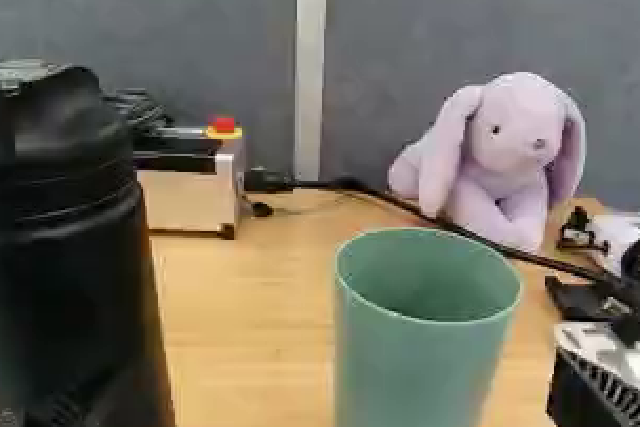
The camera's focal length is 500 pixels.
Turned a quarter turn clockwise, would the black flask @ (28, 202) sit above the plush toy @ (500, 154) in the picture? yes
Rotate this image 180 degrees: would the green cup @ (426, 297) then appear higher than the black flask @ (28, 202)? yes
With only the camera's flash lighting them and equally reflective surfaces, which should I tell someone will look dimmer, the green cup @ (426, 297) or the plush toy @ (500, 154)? the plush toy
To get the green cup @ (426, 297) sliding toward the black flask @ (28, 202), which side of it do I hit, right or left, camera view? right
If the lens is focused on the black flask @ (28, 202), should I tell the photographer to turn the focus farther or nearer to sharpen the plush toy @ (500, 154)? farther
